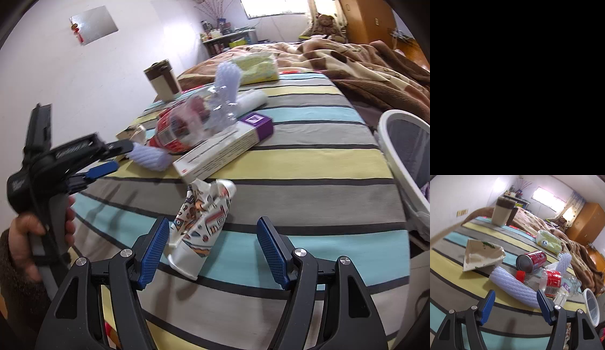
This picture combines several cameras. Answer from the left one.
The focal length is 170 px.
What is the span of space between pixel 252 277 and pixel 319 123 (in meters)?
0.205

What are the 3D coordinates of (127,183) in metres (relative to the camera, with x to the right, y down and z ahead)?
(-0.137, 0.008, 0.247)

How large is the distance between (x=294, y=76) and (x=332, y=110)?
7.80 inches

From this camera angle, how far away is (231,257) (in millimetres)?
121

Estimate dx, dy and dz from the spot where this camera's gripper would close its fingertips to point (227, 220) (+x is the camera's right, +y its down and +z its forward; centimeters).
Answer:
(1.4, 0.1, 1.5)

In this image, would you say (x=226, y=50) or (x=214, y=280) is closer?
(x=214, y=280)

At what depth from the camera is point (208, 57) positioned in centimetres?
197.6

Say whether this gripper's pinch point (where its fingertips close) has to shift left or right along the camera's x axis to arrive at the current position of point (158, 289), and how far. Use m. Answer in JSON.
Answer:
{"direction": "left", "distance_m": 0.048}

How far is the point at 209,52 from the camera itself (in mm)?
1950

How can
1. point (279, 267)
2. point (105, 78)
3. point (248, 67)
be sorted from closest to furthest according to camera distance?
point (279, 267) < point (248, 67) < point (105, 78)

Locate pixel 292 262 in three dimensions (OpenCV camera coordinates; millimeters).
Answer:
(41, 42, 69)

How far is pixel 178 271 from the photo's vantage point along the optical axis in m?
0.111

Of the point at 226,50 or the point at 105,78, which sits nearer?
the point at 105,78

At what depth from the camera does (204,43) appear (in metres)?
1.833

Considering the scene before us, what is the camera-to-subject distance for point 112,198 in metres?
0.236

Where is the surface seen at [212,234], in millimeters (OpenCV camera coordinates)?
(1, 41, 117)

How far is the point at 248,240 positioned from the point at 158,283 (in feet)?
0.291

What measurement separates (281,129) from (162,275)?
0.218m

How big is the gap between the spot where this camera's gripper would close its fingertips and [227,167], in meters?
0.079

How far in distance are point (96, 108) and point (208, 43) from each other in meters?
1.882

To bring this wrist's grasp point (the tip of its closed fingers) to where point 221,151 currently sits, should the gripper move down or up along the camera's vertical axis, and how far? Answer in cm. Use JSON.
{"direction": "up", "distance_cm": 6.6}

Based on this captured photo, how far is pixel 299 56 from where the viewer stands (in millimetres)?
556

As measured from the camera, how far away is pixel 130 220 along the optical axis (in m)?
0.187

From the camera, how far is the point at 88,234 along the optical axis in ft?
0.655

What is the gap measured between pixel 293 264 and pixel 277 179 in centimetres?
9.7

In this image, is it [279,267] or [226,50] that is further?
[226,50]

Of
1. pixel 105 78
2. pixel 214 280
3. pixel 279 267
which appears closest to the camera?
pixel 279 267
